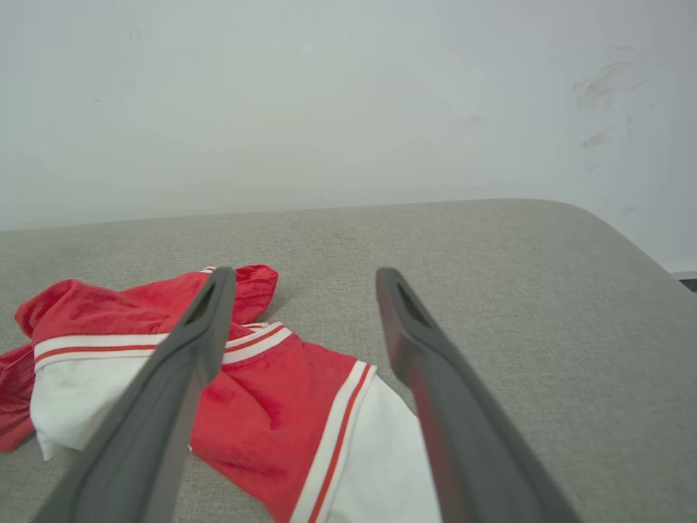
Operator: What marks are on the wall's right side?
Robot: Faint brownish smudges
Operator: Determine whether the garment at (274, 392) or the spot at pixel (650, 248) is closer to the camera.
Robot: The garment at (274, 392).
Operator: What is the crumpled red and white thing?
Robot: It is a piece of fabric that looks like a garment.
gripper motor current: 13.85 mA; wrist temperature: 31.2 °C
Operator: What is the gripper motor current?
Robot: 13.85 mA
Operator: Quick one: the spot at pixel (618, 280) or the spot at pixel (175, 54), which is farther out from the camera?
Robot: The spot at pixel (175, 54).
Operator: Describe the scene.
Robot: A crumpled red and white garment lies on a grey fabric-like surface, with a pale wall behind it. Two dark gripper fingers reach in from the bottom of the view.
